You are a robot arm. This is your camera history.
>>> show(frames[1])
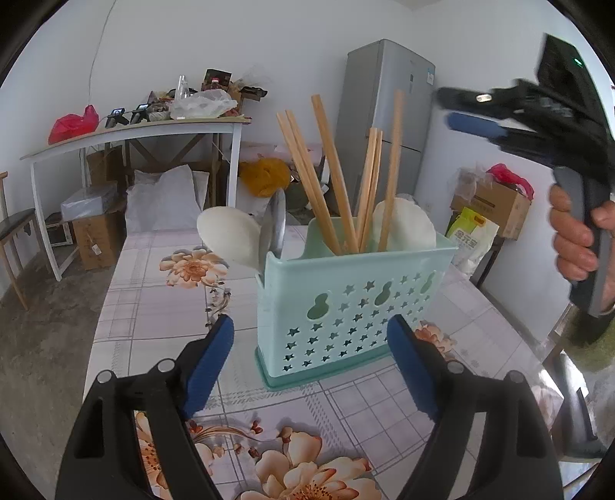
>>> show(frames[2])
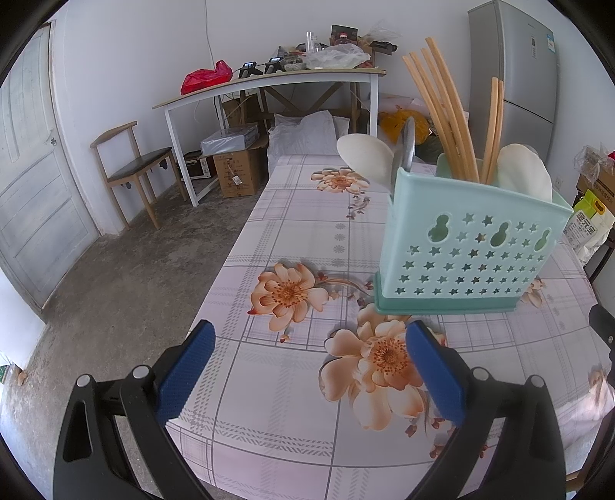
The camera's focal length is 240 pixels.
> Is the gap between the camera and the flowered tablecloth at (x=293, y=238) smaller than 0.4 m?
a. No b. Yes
b.
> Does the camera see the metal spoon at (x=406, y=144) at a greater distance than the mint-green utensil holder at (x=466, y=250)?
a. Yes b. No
b.
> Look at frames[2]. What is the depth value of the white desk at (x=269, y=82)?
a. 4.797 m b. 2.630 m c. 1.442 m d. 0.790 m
d.
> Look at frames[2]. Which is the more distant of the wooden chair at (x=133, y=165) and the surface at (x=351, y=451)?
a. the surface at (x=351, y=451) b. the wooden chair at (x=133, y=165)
b.
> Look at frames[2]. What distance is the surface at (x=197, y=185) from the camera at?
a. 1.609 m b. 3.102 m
a.
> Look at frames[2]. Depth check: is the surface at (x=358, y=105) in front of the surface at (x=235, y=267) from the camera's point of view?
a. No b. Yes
a.
